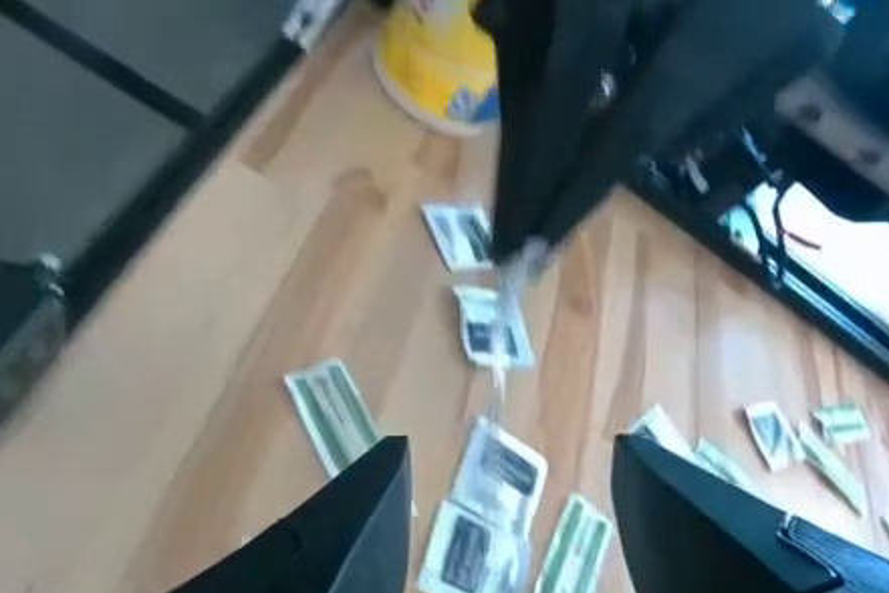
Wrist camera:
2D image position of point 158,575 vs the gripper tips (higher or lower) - lower
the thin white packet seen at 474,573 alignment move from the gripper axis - 1 cm to the left; 16 cm down
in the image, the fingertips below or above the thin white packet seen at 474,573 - above
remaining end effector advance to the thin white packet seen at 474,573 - 17 cm
